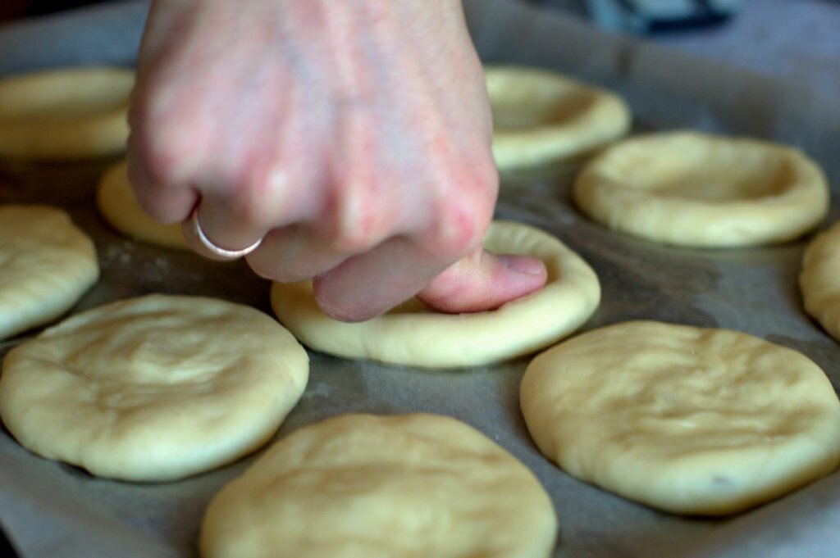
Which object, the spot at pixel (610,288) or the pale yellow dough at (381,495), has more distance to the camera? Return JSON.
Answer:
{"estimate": "spot at pixel (610,288)"}
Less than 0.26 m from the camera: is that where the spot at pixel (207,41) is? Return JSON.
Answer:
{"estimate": false}
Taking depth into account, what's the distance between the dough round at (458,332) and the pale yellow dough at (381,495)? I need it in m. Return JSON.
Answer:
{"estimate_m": 0.088}
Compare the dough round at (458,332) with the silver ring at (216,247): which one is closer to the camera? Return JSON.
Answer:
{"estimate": "silver ring"}
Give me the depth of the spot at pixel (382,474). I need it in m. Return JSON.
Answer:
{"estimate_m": 0.382}
